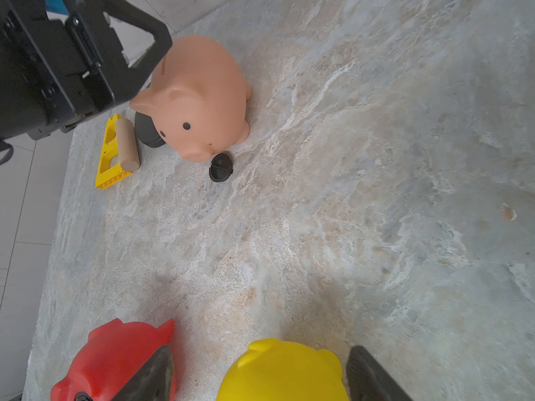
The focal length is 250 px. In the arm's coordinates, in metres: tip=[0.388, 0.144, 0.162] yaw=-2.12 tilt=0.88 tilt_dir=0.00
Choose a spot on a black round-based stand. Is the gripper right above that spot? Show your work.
Black round-based stand: at (222, 165)
Spot straight below the gripper: (352, 317)
Gap right in the image ≈ -0.141 m
Gap up in the image ≈ 0.160 m
Image right, in the arm's axes = (cos(yaw), sin(yaw)) = (cos(-2.12), sin(-2.12)) = (-0.522, -0.853)
Image up, in the arm's axes = (-sin(yaw), cos(yaw)) = (0.853, -0.522)
Move = gap right × image right + gap up × image up = -0.141 × (-0.522, -0.853) + 0.160 × (0.853, -0.522) = (0.210, 0.037) m
Target = tip + move = (0.388, 0.144) + (0.210, 0.037) = (0.598, 0.181) m
Distance to move = √(0.210² + 0.037²) = 0.213 m
Lined up (within 0.02 m)? 0.213 ≥ 0.02, so no
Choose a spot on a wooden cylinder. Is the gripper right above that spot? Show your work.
Wooden cylinder: at (128, 154)
Spot straight below the gripper: (352, 317)
Gap right in the image ≈ -0.336 m
Gap up in the image ≈ 0.220 m
Image right, in the arm's axes = (cos(yaw), sin(yaw)) = (cos(-2.12), sin(-2.12)) = (-0.522, -0.853)
Image up, in the arm's axes = (-sin(yaw), cos(yaw)) = (0.853, -0.522)
Move = gap right × image right + gap up × image up = -0.336 × (-0.522, -0.853) + 0.220 × (0.853, -0.522) = (0.363, 0.172) m
Target = tip + move = (0.388, 0.144) + (0.363, 0.172) = (0.751, 0.316) m
Distance to move = √(0.363² + 0.172²) = 0.402 m
Lined up (within 0.02 m)? 0.402 ≥ 0.02, so no
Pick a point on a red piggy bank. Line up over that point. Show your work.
Red piggy bank: at (120, 345)
Spot straight below the gripper: (352, 317)
Gap right in the image ≈ -0.224 m
Gap up in the image ≈ -0.035 m
Image right, in the arm's axes = (cos(yaw), sin(yaw)) = (cos(-2.12), sin(-2.12)) = (-0.522, -0.853)
Image up, in the arm's axes = (-sin(yaw), cos(yaw)) = (0.853, -0.522)
Move = gap right × image right + gap up × image up = -0.224 × (-0.522, -0.853) + (-0.035) × (0.853, -0.522) = (0.087, 0.209) m
Target = tip + move = (0.388, 0.144) + (0.087, 0.209) = (0.475, 0.353) m
Distance to move = √(0.087² + 0.209²) = 0.226 m
Lined up before the move (within 0.02 m)? 0.226 ≥ 0.02, so no
